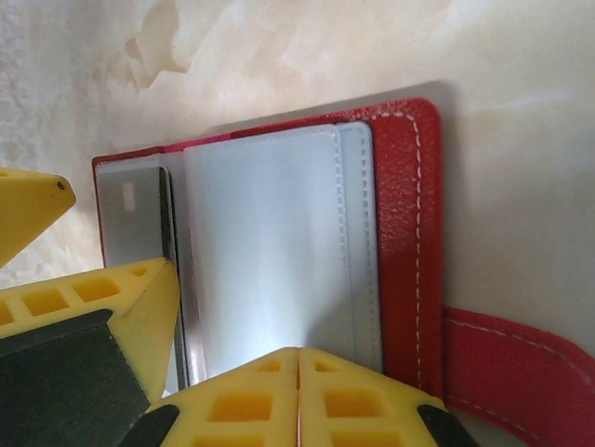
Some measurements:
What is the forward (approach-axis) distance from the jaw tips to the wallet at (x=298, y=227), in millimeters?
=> 10 millimeters
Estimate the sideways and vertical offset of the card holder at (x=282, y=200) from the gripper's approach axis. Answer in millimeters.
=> left by 4 millimeters and up by 39 millimeters
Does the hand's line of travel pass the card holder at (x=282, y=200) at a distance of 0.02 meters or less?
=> no
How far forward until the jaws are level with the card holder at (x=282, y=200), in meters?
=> 0.015 meters
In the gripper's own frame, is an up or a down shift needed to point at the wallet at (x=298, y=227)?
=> up
